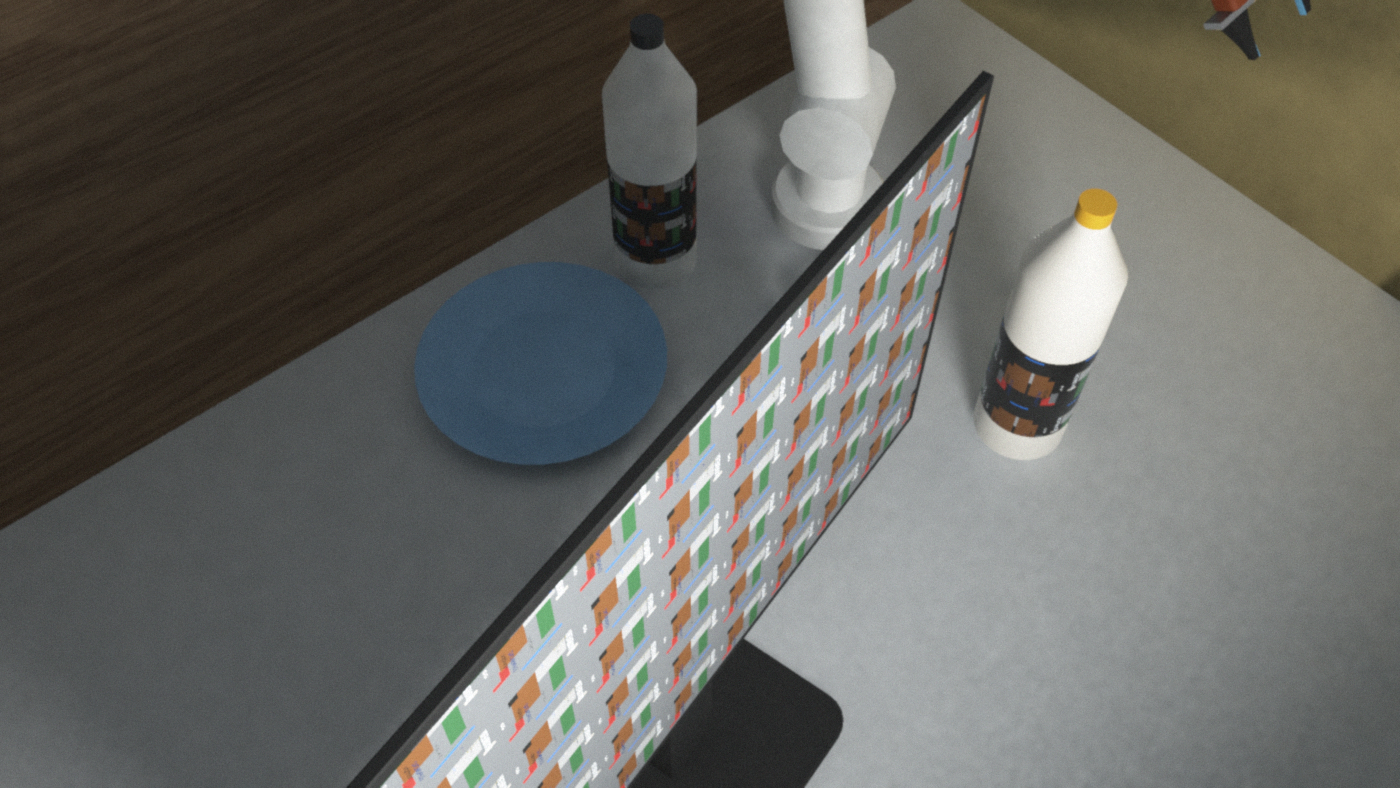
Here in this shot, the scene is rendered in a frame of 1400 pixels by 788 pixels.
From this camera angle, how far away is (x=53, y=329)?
133.7cm

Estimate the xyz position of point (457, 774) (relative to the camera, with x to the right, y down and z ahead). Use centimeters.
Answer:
(-11.6, 18.1, 62.1)

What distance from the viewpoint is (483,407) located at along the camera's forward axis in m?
1.28

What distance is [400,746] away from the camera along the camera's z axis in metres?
0.55

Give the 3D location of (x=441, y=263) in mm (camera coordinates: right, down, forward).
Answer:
(-332, -167, 1673)

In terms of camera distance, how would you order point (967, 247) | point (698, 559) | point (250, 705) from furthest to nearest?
point (967, 247)
point (250, 705)
point (698, 559)

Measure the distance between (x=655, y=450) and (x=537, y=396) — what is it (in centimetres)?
66.9

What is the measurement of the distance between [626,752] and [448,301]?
619 mm

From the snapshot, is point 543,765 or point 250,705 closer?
point 543,765

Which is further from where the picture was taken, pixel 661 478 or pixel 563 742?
pixel 563 742

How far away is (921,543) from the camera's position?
120.4cm

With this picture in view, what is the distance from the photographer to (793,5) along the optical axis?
3.931ft

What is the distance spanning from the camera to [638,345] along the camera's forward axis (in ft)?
4.33

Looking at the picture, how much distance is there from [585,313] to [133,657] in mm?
534

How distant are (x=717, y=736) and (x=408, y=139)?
786mm

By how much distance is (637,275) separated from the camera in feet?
4.48

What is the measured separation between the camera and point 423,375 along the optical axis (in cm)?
128.9

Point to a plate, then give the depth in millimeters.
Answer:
[540,363], 1316 millimeters
